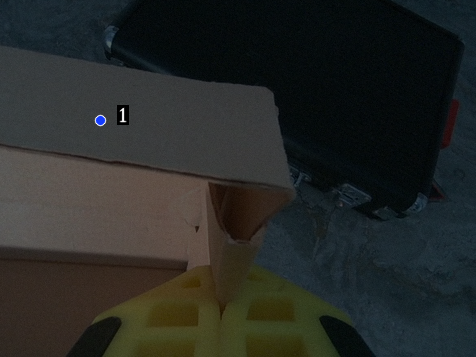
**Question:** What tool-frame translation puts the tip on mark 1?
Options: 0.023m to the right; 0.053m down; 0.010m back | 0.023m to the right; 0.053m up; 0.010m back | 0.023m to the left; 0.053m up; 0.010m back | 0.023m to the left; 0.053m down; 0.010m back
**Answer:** 0.023m to the left; 0.053m up; 0.010m back

